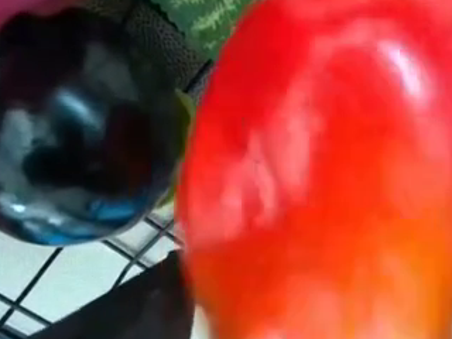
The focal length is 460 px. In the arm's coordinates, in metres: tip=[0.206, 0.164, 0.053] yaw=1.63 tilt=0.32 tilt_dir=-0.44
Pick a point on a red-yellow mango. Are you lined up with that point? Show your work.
Red-yellow mango: at (328, 205)
Going straight down, the gripper lands at: (328, 266)
Gap right in the image ≈ -0.001 m
Gap up in the image ≈ 0.029 m
Image right, in the arm's axes = (cos(yaw), sin(yaw)) = (cos(1.63), sin(1.63)) = (-0.059, 0.998)
Image up, in the arm's axes = (-sin(yaw), cos(yaw)) = (-0.998, -0.059)
Move = gap right * image right + gap up * image up = -0.001 * (-0.059, 0.998) + 0.029 * (-0.998, -0.059) = (-0.029, -0.003) m
Goal = tip + move = (0.206, 0.164) + (-0.029, -0.003) = (0.177, 0.161) m
Length of the move = sqrt((-0.029)^2 + (-0.003)^2) = 0.029 m
Lined up (within 0.02 m)? 0.029 >= 0.02, so no
